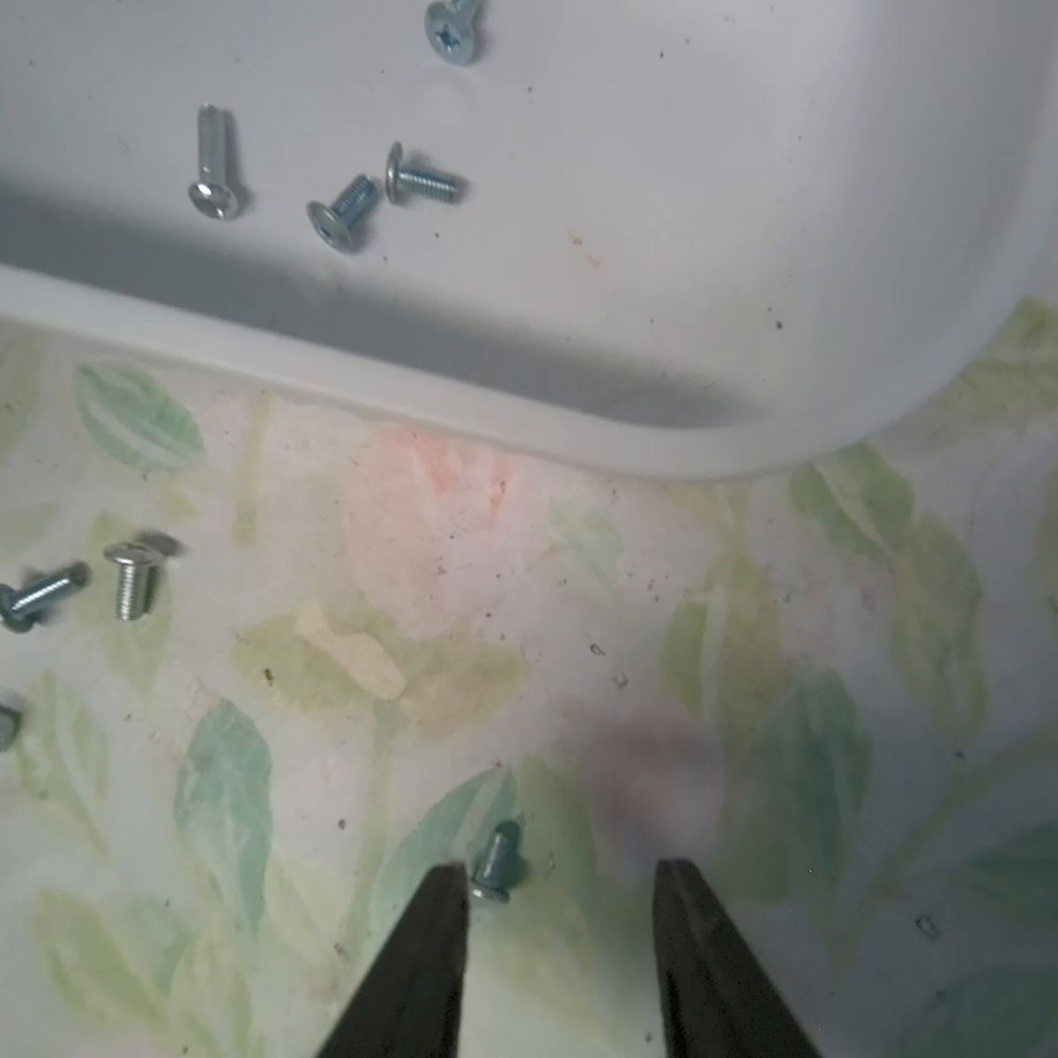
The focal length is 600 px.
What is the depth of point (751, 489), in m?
0.140
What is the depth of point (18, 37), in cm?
14.7
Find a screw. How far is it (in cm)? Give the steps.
Location: (334, 218)
Opposite edges: (319, 234), (375, 201)
Apparent size = √((375 − 319)² + (234 − 201)²) = 65 px
Actual size ≈ 1.5 cm
Distance from the camera = focal length × actual size ÷ apparent size = 600 × 1.5 ÷ 65 = 13.8 cm
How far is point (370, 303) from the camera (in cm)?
14.1
